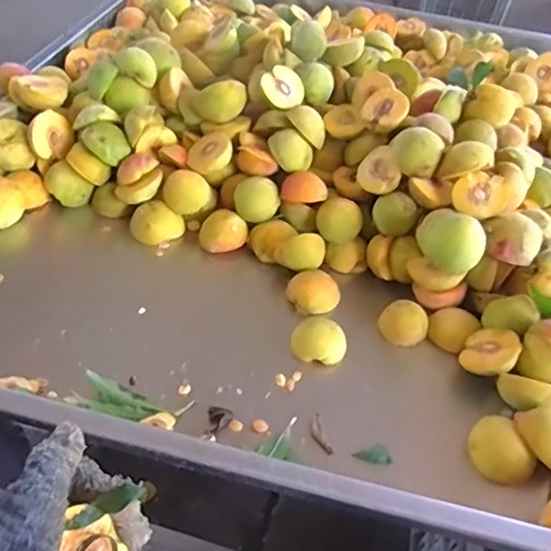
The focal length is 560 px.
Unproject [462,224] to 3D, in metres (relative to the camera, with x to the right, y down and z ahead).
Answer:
(0.197, -0.054, 0.596)

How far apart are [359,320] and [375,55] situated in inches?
15.90

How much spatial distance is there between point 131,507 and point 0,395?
0.205m

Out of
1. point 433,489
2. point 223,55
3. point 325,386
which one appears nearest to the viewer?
point 433,489

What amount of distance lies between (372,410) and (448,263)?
0.177 meters

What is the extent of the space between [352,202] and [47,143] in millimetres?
396

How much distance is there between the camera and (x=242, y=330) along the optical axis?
0.621 meters

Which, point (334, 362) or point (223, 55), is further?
point (223, 55)

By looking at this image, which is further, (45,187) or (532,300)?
(45,187)

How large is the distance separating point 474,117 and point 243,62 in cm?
36.5

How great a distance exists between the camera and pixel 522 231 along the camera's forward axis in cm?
60.4

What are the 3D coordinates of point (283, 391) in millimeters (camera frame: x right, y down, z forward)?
(8, 116, 567)

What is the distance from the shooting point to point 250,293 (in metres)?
0.677

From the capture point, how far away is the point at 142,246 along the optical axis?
0.703 m

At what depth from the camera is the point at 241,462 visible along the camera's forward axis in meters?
0.448

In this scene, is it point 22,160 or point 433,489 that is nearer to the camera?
point 433,489

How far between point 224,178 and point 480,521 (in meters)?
0.497

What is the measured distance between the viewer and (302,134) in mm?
722

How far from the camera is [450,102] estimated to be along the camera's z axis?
2.336 feet

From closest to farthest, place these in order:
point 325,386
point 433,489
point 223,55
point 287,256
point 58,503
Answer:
point 58,503 → point 433,489 → point 325,386 → point 287,256 → point 223,55

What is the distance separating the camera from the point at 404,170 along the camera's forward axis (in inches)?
25.62

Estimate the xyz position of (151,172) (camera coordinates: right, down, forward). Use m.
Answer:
(-0.160, -0.133, 0.729)

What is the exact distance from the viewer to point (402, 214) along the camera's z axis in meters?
0.666
